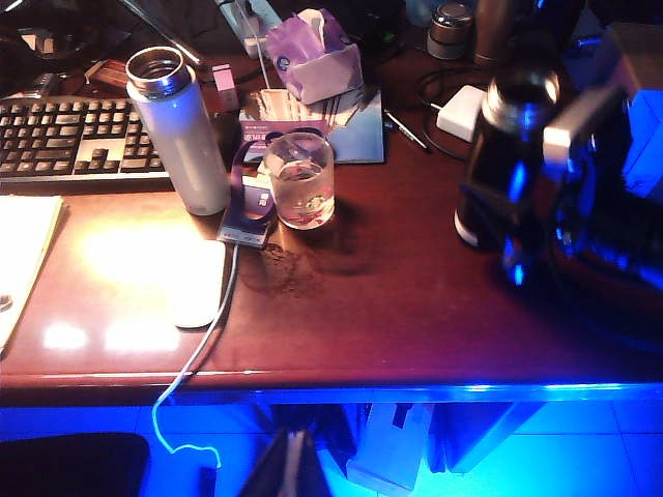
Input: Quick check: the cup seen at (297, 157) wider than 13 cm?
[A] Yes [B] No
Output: [B]
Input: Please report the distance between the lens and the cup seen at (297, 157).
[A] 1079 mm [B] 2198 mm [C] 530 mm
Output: [C]
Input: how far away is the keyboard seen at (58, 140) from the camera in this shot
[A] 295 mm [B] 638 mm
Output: [B]
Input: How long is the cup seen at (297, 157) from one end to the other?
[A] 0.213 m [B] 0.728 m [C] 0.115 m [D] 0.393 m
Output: [C]
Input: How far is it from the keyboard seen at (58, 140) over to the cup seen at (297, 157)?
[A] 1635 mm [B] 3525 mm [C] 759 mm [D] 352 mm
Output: [D]
